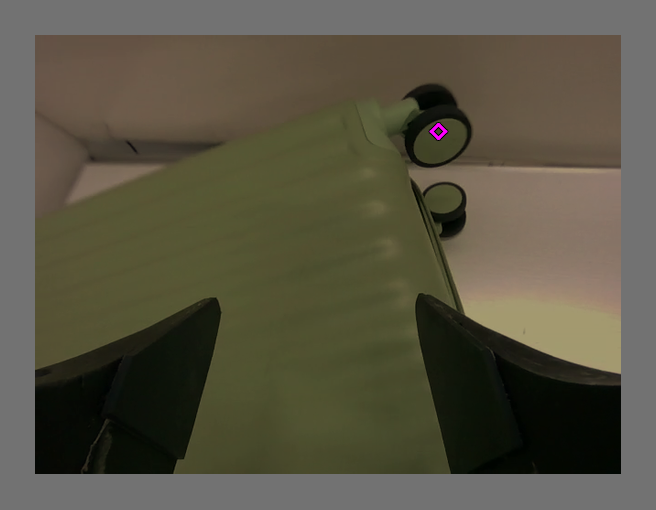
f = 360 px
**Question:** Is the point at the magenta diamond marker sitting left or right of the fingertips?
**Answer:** Right

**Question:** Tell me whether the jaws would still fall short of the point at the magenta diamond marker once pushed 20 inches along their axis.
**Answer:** No

